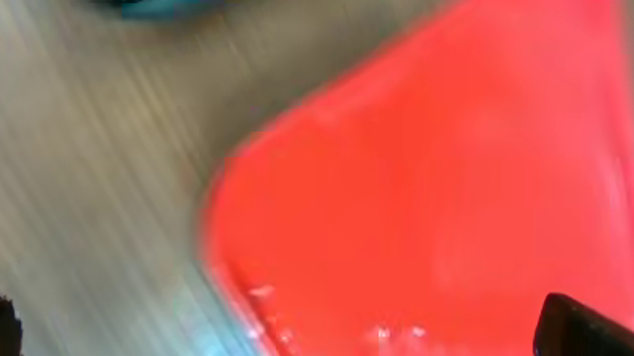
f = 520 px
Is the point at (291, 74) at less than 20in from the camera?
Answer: Yes
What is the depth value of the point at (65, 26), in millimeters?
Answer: 188mm.
